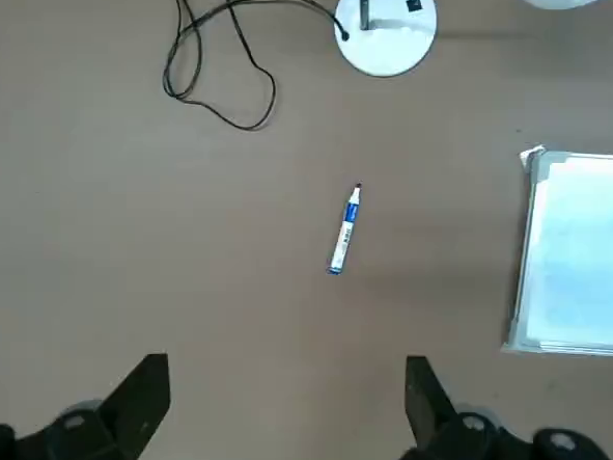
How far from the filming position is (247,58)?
572 mm

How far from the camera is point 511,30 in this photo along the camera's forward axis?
0.55 metres

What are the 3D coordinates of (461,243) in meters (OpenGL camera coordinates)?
(0.229, -0.020, -0.592)

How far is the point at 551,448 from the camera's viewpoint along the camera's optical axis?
0.09 m

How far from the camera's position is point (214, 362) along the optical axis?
2.081 feet

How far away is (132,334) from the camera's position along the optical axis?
0.64m

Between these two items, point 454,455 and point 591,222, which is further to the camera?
point 591,222

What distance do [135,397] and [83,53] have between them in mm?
621

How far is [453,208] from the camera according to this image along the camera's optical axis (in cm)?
58.6

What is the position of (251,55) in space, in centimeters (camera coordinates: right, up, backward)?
(-7.8, 24.8, -57.1)

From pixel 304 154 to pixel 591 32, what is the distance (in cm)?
42.8

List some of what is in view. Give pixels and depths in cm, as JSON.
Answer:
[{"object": "marker", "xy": [345, 233], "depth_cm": 58.6}]

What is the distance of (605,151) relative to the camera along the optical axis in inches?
22.21

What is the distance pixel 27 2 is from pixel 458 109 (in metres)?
0.63

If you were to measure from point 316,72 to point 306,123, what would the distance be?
0.07 metres

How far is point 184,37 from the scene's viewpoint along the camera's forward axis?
1.879 feet

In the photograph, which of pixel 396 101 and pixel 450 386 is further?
pixel 450 386

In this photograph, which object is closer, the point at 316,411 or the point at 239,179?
the point at 239,179
